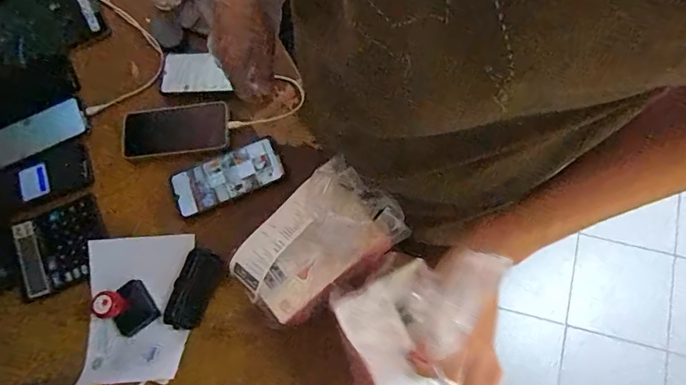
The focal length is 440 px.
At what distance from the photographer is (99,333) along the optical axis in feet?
2.077

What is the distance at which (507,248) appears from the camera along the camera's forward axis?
0.414m

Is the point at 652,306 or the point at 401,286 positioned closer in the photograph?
the point at 401,286

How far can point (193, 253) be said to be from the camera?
0.655 metres

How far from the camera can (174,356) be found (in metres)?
0.598

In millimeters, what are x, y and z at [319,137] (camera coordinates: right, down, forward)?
(-35, -85, 690)

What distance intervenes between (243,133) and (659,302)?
138.9 centimetres

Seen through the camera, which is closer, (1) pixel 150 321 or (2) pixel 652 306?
(1) pixel 150 321

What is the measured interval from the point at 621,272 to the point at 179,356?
55.36 inches

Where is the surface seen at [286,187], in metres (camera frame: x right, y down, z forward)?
(-0.085, -0.007, 0.681)

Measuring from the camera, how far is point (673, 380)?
1251 millimetres

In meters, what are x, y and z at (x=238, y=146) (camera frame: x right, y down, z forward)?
(-0.162, -0.071, 0.705)

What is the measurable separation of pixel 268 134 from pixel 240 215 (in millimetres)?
135

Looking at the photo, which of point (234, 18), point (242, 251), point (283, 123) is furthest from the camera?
point (283, 123)

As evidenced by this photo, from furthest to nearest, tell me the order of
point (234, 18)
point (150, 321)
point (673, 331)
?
point (673, 331) → point (150, 321) → point (234, 18)

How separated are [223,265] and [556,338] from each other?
116.8cm

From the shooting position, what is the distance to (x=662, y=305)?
1.322 m

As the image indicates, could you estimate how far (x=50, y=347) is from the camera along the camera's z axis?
65.6 cm

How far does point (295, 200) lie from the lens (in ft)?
1.913

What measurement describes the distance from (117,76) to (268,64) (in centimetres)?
36.3

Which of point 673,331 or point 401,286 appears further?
point 673,331

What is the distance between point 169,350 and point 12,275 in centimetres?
28.0

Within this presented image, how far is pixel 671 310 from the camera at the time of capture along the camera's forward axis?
131.3 cm
